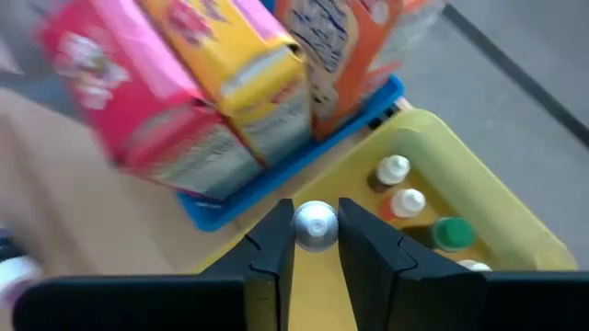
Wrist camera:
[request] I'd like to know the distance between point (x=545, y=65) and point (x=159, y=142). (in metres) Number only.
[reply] 1.7
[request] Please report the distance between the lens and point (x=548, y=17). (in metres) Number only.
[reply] 1.4
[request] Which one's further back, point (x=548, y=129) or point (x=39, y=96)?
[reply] point (x=548, y=129)
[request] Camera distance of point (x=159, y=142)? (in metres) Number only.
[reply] 0.1
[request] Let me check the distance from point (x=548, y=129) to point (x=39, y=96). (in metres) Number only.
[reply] 1.6
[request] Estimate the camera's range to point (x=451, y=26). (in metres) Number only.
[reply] 1.3
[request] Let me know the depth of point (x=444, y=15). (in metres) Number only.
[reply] 1.4
